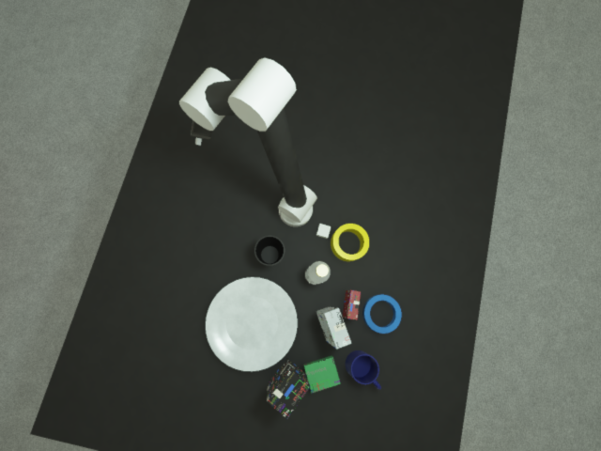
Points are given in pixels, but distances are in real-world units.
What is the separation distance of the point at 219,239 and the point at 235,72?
0.546 m

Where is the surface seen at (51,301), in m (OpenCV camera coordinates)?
(-1.172, 0.355, 1.747)

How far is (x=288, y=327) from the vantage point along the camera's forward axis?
3.435 ft

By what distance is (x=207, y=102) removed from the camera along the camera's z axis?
0.655 m

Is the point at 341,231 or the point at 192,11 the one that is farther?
the point at 192,11

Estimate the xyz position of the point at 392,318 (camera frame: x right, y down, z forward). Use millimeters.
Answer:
(270, 272, 1083)

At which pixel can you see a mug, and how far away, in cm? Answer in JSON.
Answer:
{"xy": [362, 367], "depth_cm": 105.1}

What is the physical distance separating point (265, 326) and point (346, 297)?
246mm

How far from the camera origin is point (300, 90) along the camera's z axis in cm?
120.9

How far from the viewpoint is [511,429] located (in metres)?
1.791

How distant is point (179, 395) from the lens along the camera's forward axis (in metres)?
1.005

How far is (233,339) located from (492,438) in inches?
59.10

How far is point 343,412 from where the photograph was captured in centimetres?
102.8

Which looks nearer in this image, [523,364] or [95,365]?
[95,365]

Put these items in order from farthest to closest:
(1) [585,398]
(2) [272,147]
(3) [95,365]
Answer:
(1) [585,398], (3) [95,365], (2) [272,147]

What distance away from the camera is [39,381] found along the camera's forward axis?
5.501ft

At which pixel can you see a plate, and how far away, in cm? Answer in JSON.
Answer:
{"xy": [251, 324], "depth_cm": 105.1}

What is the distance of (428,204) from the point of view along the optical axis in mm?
1166

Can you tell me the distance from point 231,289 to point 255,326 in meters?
0.124

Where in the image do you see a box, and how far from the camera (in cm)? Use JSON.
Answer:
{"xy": [286, 388], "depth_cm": 86.0}
